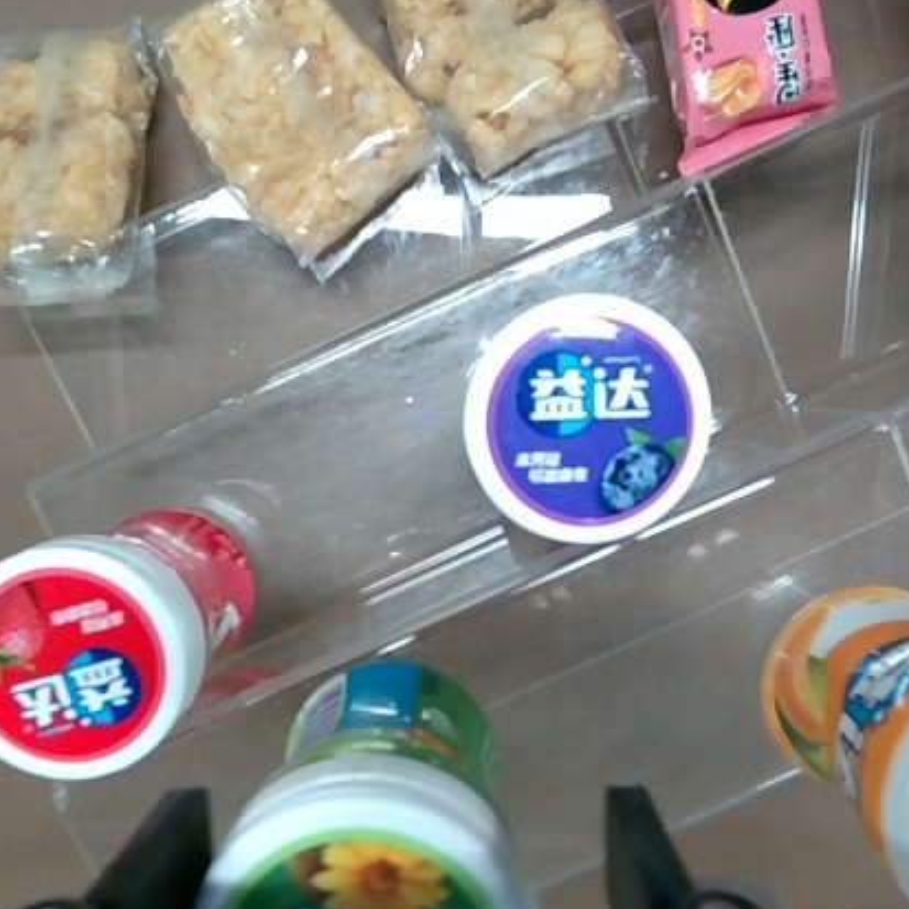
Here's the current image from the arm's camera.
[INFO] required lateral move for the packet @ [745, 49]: right
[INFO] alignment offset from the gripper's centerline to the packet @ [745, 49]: 0.100 m to the right, 0.190 m up
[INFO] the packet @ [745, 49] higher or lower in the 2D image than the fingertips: higher
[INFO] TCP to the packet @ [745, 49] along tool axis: 0.146 m
